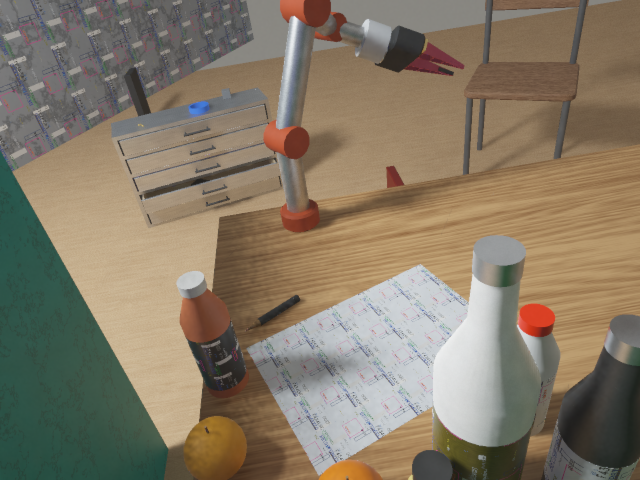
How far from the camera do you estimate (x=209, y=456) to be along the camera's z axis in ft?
1.565

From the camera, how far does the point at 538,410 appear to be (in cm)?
48.0

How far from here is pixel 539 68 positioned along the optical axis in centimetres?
218.0

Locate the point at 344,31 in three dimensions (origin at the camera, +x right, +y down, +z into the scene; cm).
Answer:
(4.8, -41.0, 94.6)

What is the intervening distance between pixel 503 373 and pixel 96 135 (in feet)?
12.387

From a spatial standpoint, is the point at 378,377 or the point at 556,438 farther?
the point at 378,377

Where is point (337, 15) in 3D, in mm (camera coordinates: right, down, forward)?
(34, -432, 927)

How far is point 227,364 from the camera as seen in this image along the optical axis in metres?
0.567

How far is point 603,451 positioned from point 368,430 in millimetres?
247

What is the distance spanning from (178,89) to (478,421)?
4.354 meters

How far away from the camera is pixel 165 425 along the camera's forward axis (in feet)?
4.742

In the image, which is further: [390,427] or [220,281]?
[220,281]

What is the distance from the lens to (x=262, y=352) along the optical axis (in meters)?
0.649

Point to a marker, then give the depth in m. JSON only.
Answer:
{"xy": [275, 312], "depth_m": 0.695}

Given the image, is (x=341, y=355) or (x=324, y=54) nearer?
(x=341, y=355)

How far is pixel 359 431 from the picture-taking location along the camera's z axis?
536mm

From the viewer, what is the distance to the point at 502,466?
1.198 ft

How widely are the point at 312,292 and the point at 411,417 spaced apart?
253 millimetres
